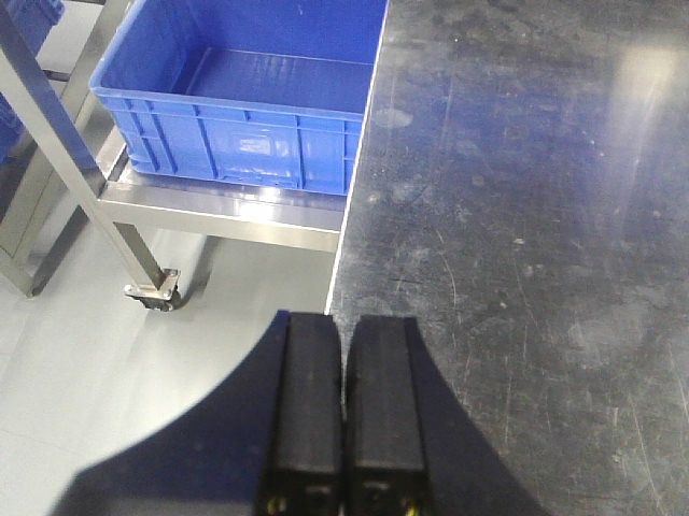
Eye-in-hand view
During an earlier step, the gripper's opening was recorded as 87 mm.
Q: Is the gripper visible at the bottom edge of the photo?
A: Yes, it is
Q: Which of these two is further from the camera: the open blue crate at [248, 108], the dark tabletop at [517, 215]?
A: The open blue crate sits farther back.
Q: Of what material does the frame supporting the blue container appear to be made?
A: Shiny metal
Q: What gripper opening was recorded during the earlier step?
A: The recorded gripper opening was 87 mm.
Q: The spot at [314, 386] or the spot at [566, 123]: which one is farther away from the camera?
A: The spot at [566, 123] is further away.
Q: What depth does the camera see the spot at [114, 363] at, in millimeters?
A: The camera is 1113mm from the spot at [114, 363].
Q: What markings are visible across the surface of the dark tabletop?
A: Scratches and scuff marks
